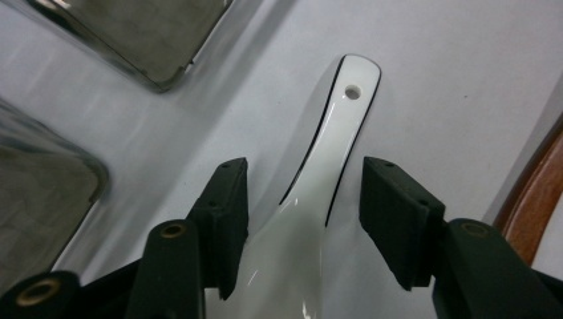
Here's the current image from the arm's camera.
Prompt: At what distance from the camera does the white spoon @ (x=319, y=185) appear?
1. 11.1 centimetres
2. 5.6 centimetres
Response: 1

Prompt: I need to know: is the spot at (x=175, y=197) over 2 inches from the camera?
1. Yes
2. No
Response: 1

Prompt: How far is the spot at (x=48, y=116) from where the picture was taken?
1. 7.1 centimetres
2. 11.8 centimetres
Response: 2

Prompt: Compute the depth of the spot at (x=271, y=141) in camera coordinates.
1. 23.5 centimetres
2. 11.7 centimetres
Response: 2

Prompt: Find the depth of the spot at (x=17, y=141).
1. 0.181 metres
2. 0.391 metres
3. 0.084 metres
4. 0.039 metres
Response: 3

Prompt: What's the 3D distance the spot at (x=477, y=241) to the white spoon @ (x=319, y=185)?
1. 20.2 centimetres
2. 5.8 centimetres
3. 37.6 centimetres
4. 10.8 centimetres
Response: 2

